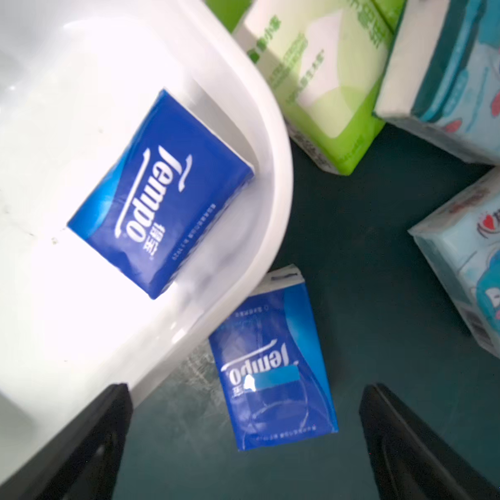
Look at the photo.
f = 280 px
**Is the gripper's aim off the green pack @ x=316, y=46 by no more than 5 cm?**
No

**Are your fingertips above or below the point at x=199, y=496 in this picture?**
Above

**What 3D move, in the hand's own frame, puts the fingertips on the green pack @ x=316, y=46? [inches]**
Right by 0.9 in, up by 4.1 in, forward by 2.4 in

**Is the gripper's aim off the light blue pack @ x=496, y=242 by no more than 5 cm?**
No

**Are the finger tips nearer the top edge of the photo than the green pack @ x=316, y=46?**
No

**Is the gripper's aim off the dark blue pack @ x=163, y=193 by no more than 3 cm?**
No

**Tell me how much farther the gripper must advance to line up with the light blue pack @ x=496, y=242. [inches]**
About 1.9 in

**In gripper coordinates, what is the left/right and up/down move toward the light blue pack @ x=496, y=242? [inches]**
Right by 4.2 in, up by 1.3 in

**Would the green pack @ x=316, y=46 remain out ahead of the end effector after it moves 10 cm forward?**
No

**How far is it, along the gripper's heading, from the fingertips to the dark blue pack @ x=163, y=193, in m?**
About 0.042 m

